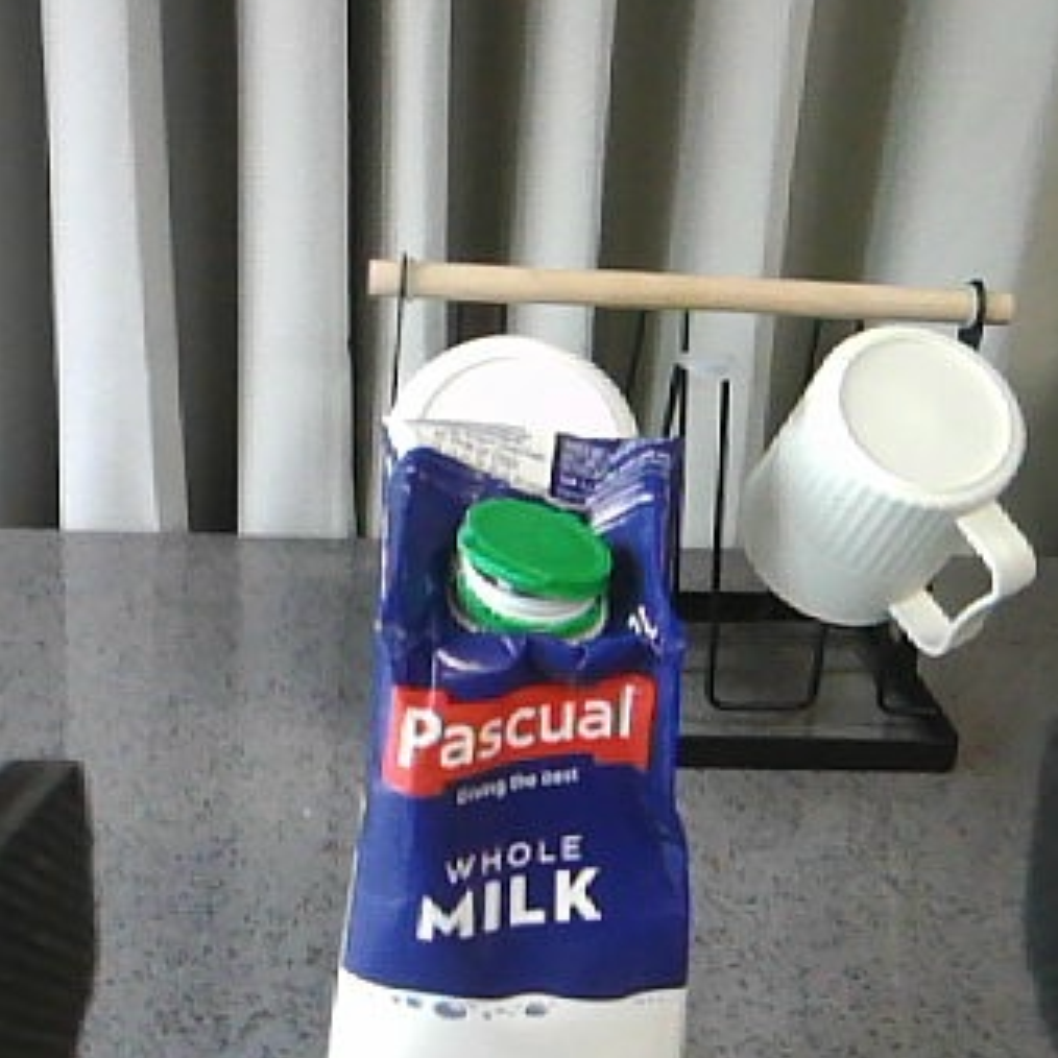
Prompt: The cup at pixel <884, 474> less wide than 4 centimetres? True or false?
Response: False.

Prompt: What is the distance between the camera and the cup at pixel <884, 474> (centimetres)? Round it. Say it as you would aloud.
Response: Fifty-two centimetres.

